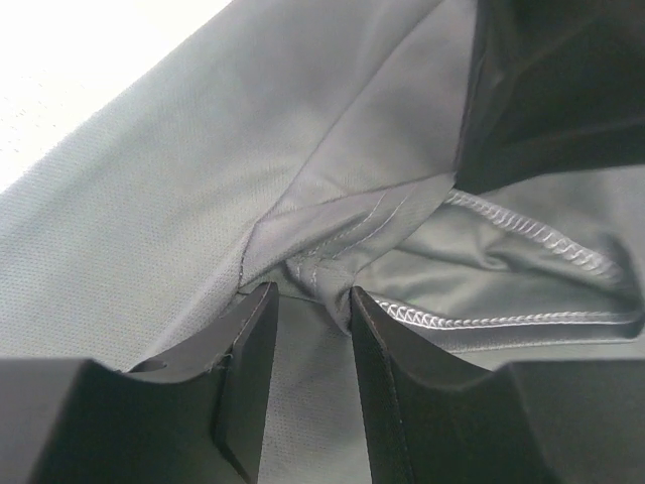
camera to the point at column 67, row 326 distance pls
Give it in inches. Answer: Around 6.0 inches.
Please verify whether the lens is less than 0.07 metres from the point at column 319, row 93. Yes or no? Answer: No.
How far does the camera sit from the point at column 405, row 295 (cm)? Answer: Around 15.2 centimetres.
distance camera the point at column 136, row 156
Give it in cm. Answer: Around 15.6 centimetres.
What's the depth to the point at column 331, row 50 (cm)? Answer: Around 16.1 centimetres.
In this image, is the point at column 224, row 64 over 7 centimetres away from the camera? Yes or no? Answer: Yes.
